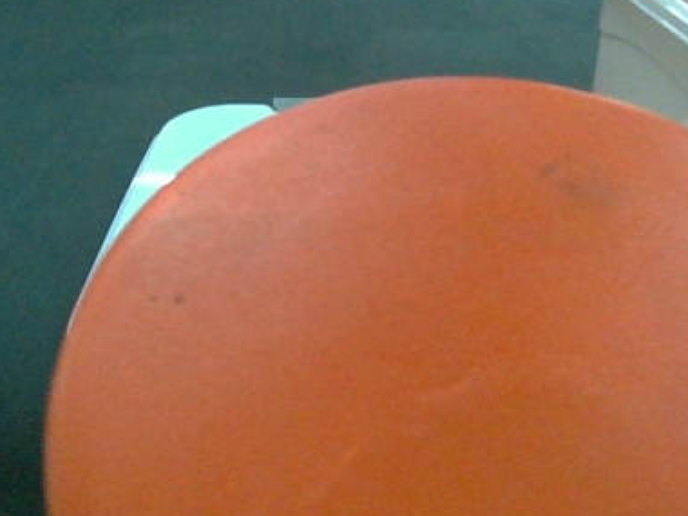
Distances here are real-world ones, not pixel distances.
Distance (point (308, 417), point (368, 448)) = 0.6 cm
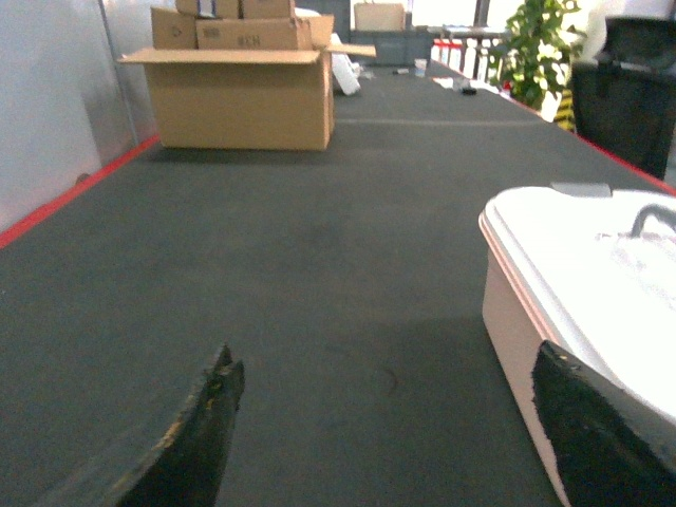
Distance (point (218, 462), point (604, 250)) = 37.0 cm
